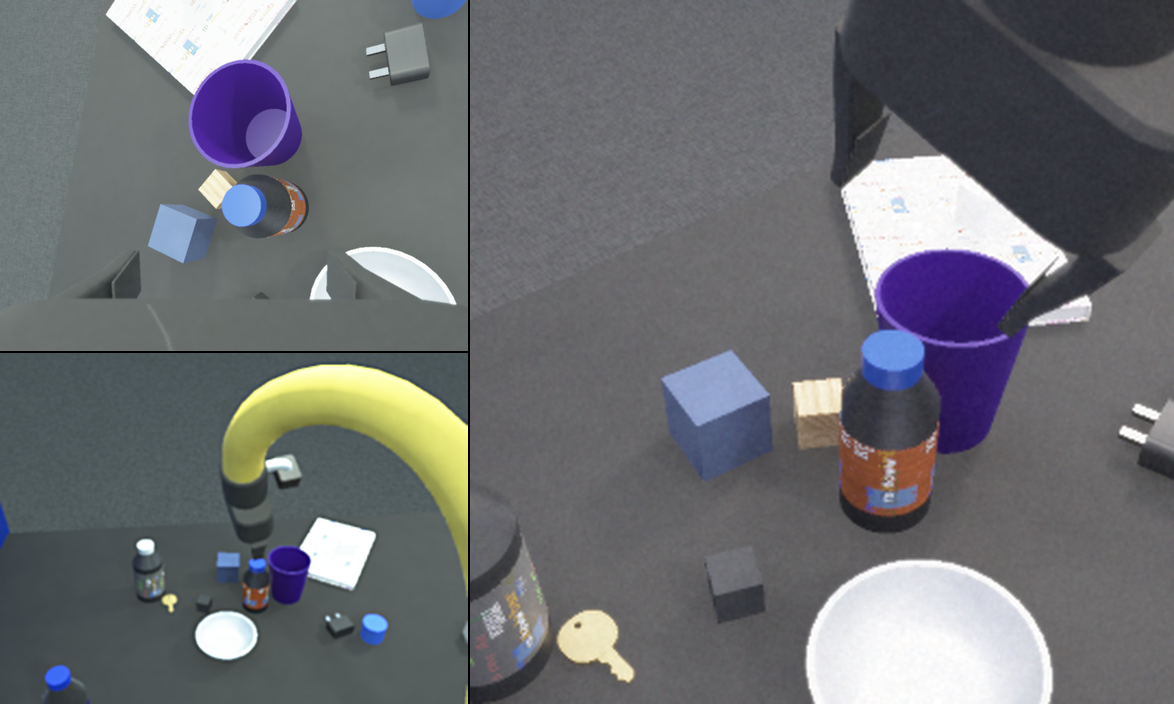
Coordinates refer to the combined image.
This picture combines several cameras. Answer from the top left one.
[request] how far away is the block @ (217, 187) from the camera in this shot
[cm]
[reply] 35.3 cm
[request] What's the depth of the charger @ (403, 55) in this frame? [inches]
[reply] 11.9 in
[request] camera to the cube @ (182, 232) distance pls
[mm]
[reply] 344 mm
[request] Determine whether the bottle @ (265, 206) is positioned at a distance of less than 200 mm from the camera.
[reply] no
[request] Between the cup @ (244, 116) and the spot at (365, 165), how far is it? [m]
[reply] 0.124 m
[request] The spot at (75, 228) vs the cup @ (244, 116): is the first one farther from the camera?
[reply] yes
